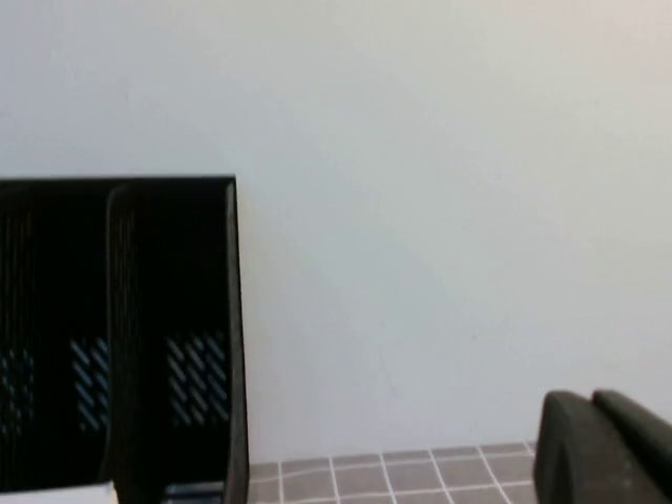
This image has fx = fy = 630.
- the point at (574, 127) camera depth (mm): 563
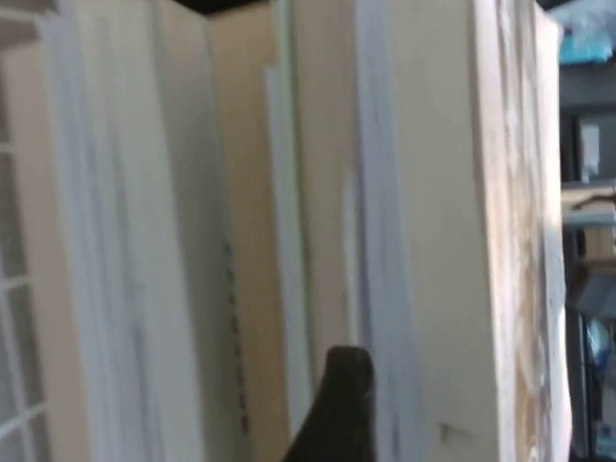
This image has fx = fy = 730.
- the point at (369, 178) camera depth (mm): 150
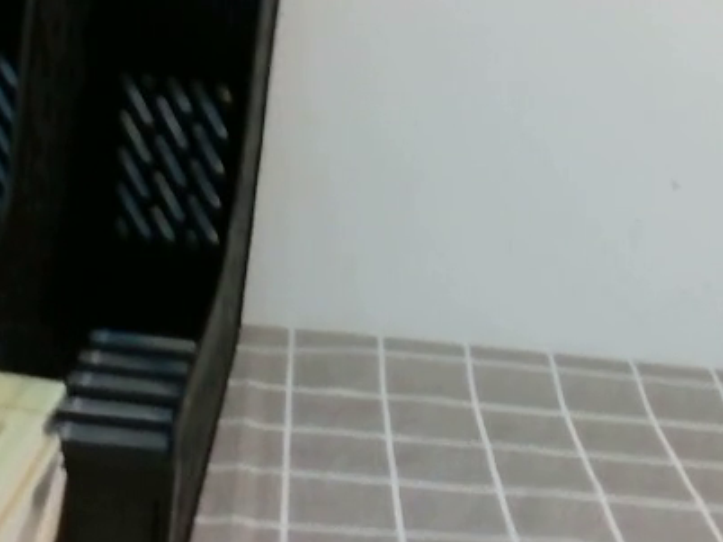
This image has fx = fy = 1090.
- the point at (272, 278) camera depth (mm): 583
